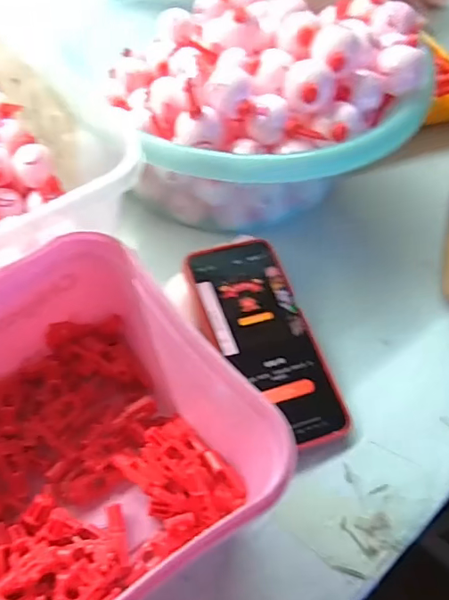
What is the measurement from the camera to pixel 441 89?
0.567 m

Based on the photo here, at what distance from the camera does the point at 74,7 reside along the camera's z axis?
2.203 feet

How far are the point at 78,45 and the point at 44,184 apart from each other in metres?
0.384

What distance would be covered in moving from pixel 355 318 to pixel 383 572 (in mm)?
197

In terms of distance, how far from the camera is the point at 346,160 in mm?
396

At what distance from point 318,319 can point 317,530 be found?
176 millimetres

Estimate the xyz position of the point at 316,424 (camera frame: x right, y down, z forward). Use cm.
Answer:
(6.3, 8.9, 35.5)

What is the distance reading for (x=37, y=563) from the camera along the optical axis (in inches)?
10.06

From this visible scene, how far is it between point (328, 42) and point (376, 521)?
0.339 metres

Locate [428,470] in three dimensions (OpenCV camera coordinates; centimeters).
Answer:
(14.0, 12.0, 36.0)

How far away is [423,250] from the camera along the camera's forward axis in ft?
1.576

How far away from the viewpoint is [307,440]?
13.82 inches

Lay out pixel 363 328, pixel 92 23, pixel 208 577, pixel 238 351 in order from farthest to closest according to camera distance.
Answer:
1. pixel 92 23
2. pixel 363 328
3. pixel 238 351
4. pixel 208 577

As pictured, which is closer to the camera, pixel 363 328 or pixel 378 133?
pixel 378 133

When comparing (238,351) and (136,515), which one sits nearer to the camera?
(136,515)

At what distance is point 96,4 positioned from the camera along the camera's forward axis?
2.214ft

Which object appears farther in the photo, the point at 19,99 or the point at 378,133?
the point at 19,99

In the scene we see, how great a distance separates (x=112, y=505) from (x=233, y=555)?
8.2cm

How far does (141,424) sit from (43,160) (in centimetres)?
23.1

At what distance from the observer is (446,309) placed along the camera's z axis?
442mm

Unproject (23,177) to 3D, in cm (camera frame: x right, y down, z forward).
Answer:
(-16.9, -10.1, 40.9)

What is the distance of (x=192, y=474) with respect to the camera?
295 mm

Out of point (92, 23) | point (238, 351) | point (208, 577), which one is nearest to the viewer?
point (208, 577)
